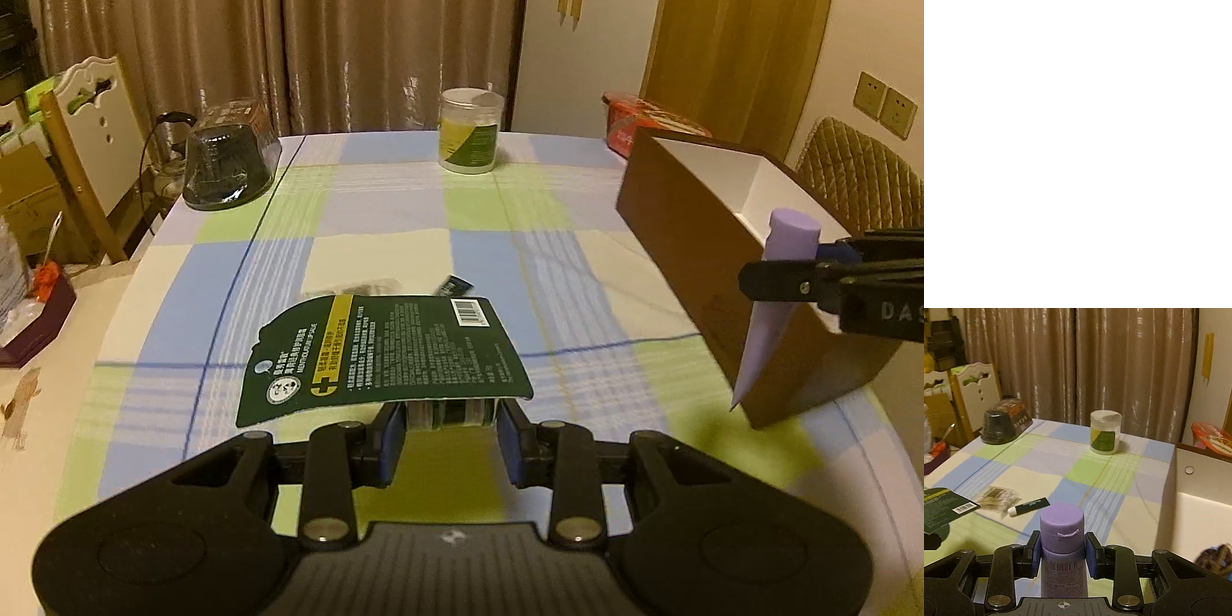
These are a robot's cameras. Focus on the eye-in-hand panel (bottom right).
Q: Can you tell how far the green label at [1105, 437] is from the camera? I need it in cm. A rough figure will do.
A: Roughly 56 centimetres
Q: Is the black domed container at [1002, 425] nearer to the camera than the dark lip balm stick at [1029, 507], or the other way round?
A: The dark lip balm stick
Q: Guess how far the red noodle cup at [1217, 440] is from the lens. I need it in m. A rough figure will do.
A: Roughly 0.49 metres
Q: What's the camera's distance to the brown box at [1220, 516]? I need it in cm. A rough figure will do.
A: Roughly 39 centimetres
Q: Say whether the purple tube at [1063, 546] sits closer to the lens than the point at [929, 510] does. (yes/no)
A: Yes
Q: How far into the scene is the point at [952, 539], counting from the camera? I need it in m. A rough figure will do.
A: Roughly 0.34 metres
